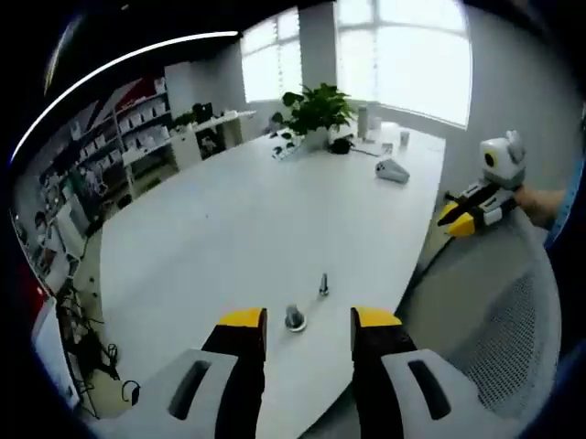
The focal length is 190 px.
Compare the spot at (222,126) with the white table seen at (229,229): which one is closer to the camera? The white table seen at (229,229).
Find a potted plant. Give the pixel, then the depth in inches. (316,115), 33.7 inches
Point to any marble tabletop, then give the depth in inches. I can't tell, because I don't see any marble tabletop.
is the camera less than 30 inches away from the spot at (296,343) Yes.
